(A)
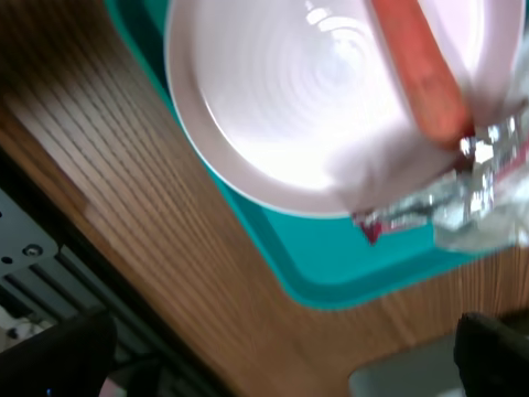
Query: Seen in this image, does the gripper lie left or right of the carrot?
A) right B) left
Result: B) left
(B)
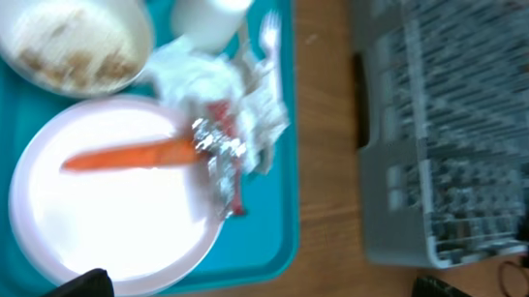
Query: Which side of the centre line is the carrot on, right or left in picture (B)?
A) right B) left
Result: B) left
